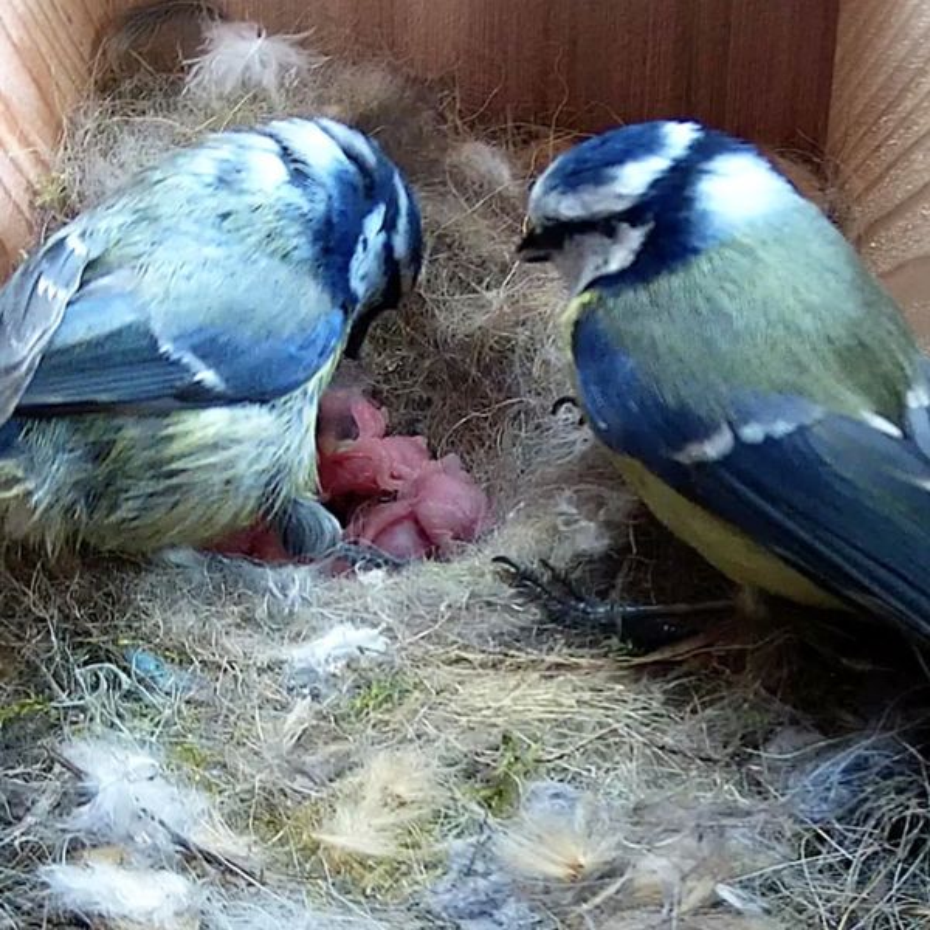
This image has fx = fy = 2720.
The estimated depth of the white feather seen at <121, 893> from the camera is 13.4 inches.
